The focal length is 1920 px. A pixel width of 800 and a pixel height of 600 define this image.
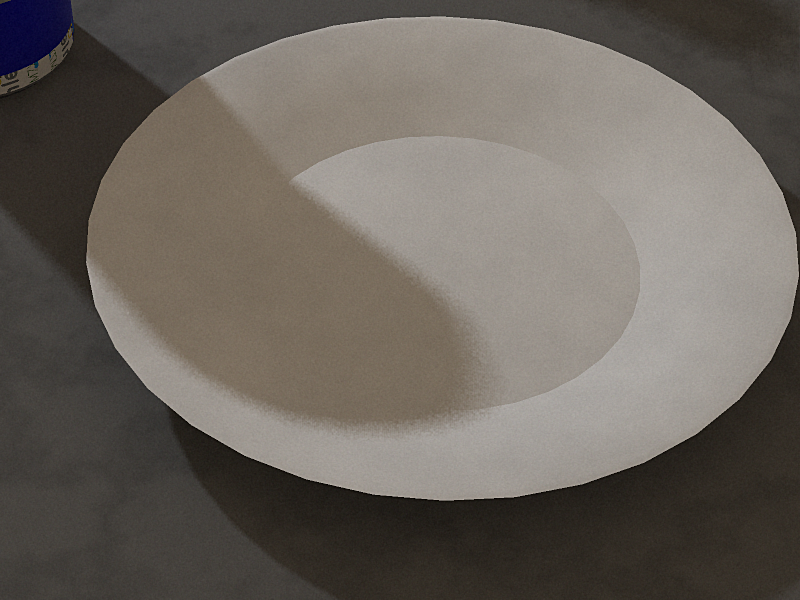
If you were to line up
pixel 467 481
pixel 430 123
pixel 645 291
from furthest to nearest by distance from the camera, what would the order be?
pixel 430 123 → pixel 645 291 → pixel 467 481

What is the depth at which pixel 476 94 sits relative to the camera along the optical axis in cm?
68.7

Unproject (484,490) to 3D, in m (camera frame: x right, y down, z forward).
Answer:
(0.024, 0.054, 0.542)

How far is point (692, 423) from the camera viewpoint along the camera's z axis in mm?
562

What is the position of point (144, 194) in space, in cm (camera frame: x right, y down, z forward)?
(-8.5, -3.5, 63.6)

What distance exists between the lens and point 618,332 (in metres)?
0.611

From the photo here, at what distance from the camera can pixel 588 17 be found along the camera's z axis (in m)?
0.738

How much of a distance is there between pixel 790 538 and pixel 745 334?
68 mm

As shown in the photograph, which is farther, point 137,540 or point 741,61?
point 741,61

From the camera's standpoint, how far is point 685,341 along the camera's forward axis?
0.598 m

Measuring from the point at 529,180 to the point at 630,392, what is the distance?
10.9 cm

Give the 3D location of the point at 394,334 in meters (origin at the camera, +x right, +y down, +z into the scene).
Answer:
(-0.002, 0.011, 0.609)

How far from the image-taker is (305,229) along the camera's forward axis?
0.643 m

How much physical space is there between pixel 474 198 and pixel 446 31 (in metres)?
0.077

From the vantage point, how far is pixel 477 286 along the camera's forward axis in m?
0.625

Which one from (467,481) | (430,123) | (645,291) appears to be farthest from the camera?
(430,123)

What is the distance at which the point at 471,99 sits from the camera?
68.6 centimetres

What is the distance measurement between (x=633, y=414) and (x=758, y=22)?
0.227m

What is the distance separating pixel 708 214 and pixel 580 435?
0.111 metres

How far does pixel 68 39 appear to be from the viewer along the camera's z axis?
2.320 ft

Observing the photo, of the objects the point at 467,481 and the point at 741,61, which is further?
the point at 741,61

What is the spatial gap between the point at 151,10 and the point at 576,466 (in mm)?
284
